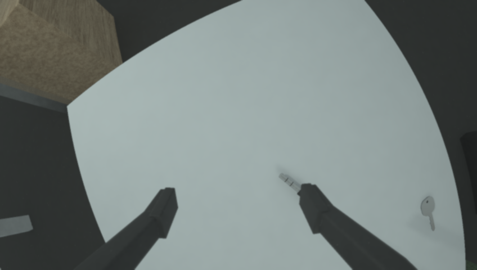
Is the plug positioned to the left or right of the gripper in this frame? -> Right
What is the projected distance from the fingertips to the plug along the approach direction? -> 9.3 centimetres
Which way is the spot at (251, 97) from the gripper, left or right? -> Right
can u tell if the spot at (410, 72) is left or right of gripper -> Right
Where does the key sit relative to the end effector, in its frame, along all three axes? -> Right 26.6 centimetres, down 8.1 centimetres and forward 5.0 centimetres
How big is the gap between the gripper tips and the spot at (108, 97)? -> 27.3 centimetres
